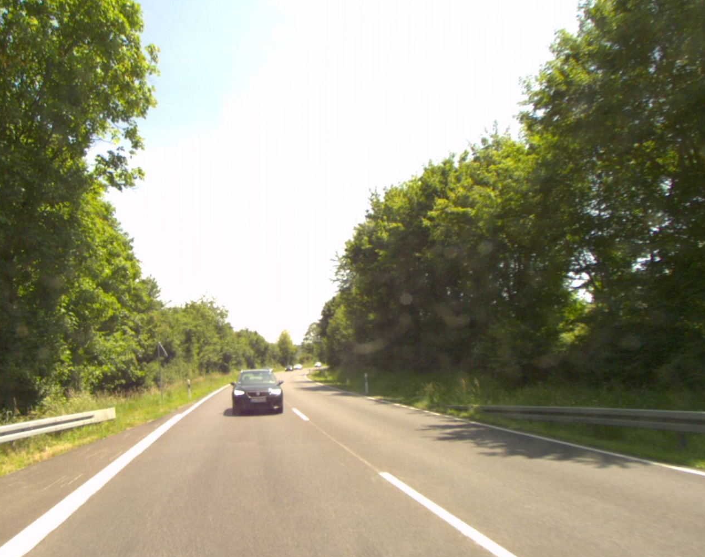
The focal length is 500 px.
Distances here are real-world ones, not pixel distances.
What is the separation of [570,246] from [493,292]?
4.15 metres

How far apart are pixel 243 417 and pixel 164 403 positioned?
643 centimetres

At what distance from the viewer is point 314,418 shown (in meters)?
16.4

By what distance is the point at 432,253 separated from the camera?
2945cm

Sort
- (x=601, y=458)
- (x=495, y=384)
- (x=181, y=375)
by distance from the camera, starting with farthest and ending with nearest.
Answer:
1. (x=181, y=375)
2. (x=495, y=384)
3. (x=601, y=458)

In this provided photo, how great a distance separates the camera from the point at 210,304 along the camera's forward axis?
7150cm

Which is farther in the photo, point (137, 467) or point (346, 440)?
point (346, 440)

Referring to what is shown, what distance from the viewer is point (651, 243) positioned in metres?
16.1

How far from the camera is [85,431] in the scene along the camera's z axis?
11.3 m

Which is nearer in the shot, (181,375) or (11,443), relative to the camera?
(11,443)

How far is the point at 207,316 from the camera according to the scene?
61.9m

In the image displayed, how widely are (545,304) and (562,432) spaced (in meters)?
10.5

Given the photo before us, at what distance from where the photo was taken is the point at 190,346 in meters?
48.6

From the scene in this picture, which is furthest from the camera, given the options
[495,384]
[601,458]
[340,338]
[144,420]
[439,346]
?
[340,338]

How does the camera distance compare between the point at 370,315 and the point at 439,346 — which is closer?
the point at 439,346

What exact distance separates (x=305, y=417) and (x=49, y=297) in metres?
9.14

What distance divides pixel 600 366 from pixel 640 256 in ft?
11.8

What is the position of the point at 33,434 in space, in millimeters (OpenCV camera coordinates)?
(-6667, 3154, 9088)

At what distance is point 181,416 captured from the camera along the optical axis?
16909mm

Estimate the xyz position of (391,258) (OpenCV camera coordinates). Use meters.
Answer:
(2.10, -1.09, 34.03)

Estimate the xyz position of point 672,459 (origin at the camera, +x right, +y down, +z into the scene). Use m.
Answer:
(4.77, 2.86, 8.70)

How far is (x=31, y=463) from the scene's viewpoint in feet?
27.6

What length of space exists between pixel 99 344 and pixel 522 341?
55.7 ft
